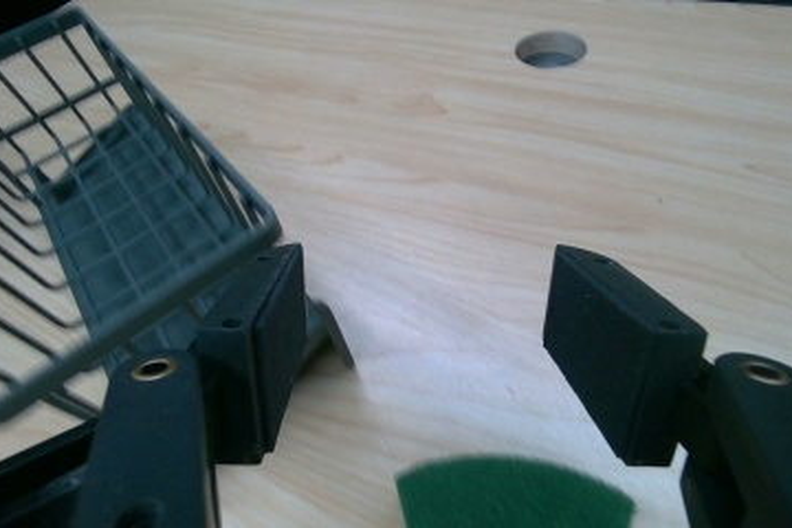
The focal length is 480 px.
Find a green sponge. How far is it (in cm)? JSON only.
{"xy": [465, 491], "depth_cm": 15.5}
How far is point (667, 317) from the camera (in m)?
0.076
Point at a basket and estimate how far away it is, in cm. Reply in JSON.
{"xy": [115, 161], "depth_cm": 30.9}
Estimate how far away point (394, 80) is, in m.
0.348
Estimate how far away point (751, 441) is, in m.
0.057
